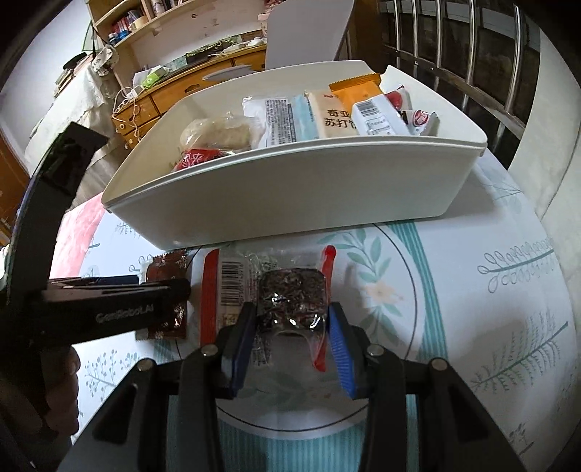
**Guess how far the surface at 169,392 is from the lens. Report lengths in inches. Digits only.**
2.5

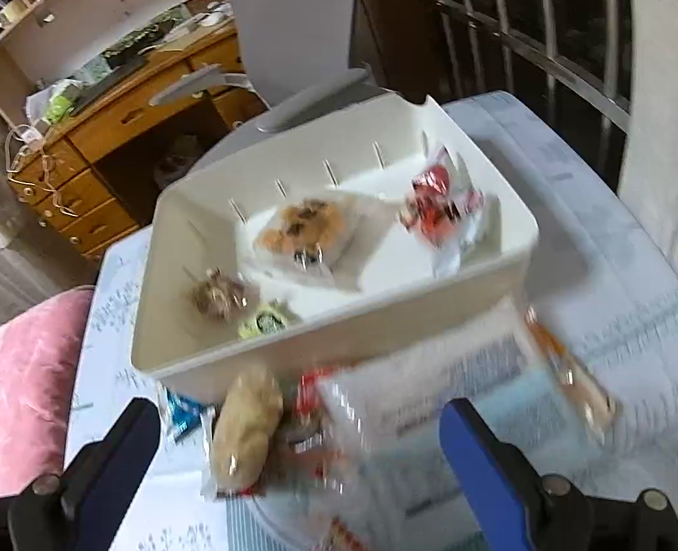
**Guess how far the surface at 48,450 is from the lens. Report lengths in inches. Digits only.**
21.2

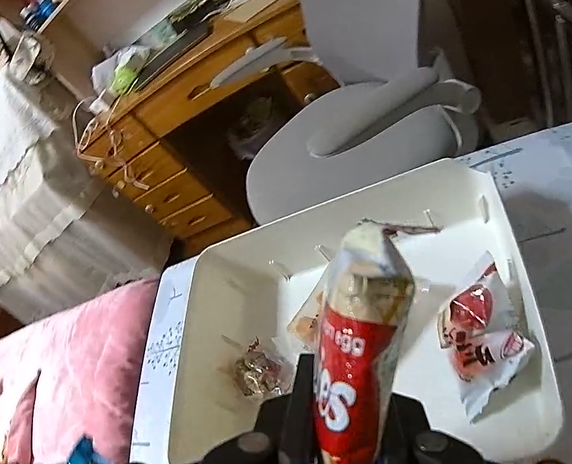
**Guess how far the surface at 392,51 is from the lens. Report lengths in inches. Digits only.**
26.9

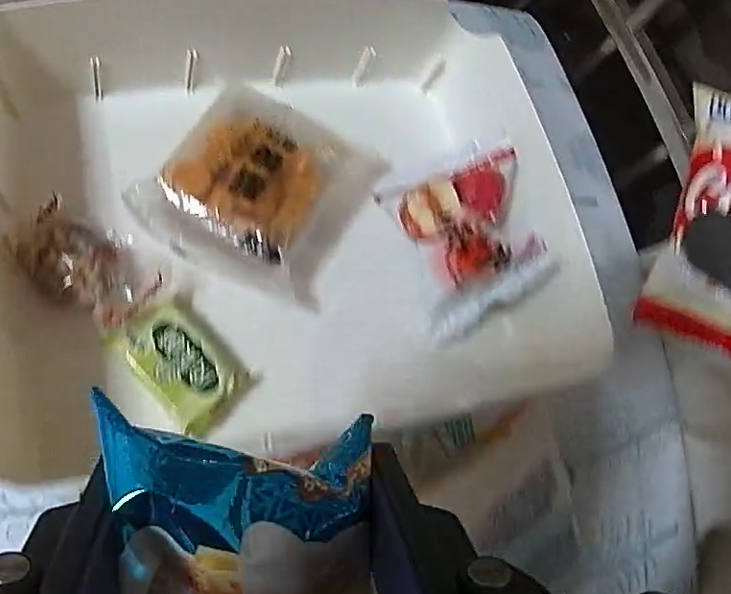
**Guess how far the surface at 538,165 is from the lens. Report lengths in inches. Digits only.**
13.4

